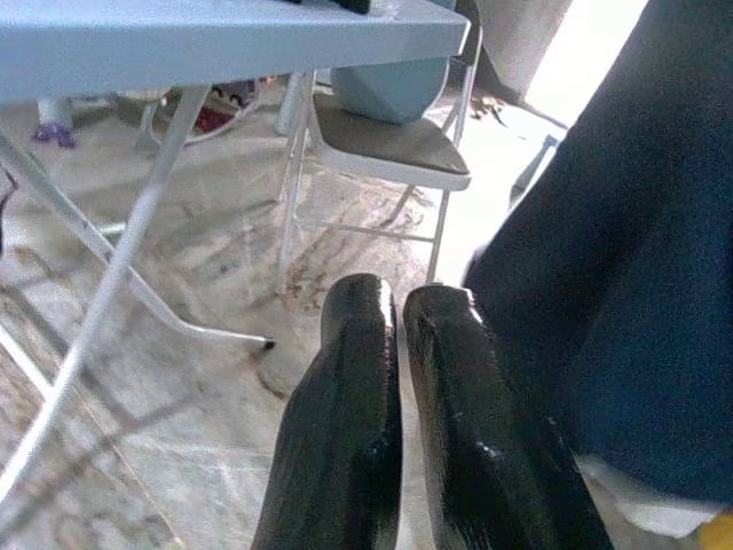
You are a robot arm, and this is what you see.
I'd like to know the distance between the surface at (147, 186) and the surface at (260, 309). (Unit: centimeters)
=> About 51.6 cm
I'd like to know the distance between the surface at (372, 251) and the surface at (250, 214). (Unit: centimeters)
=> About 35.9 cm
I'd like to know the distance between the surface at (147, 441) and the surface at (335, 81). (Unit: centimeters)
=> About 82.4 cm
